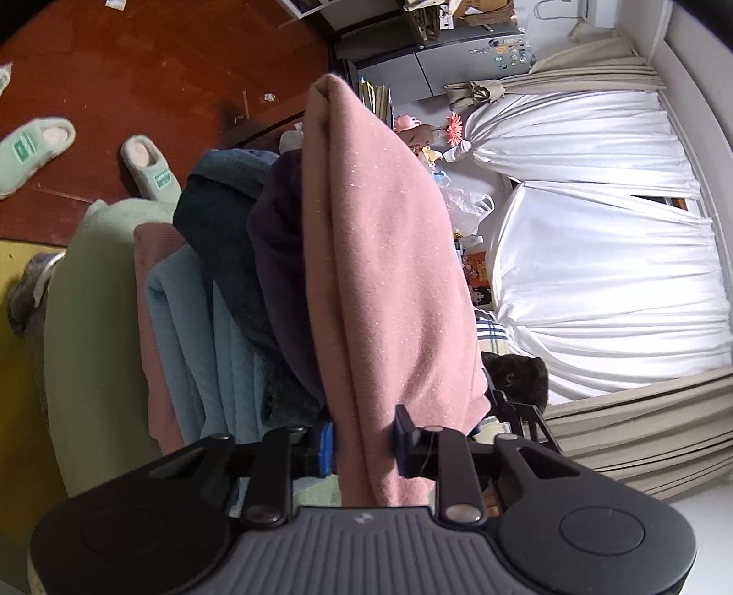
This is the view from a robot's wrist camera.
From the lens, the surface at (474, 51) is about 1.62 m away.
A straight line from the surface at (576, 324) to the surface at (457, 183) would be 1.26 m long.
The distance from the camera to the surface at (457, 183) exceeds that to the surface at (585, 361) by 0.47 m.
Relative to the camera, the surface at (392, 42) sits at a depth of 1.74 m.
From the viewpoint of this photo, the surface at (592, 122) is 1.66 m away.
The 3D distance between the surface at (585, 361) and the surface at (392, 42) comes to 2.48 m.
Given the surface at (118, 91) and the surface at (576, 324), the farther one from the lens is the surface at (576, 324).
